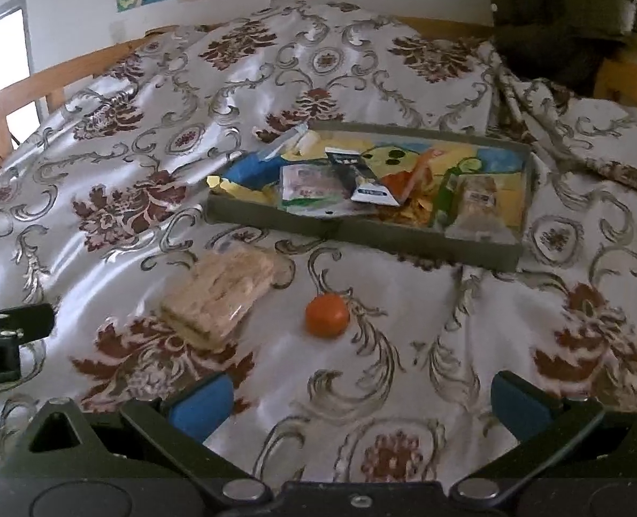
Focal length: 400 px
Of the two, the spot at pixel x=528, y=295 and the spot at pixel x=529, y=20, the farther is the spot at pixel x=529, y=20.
Seen from the camera, the spot at pixel x=133, y=183 lies at a depth of 52.7 cm.
Seen from the camera, the spot at pixel x=46, y=286 lies at a depth of 34.2 cm.
The estimated depth of the spot at pixel x=239, y=24 from the camera is 78.9 cm.
The spot at pixel x=322, y=396 appears at a camera distance of 27.1 cm.
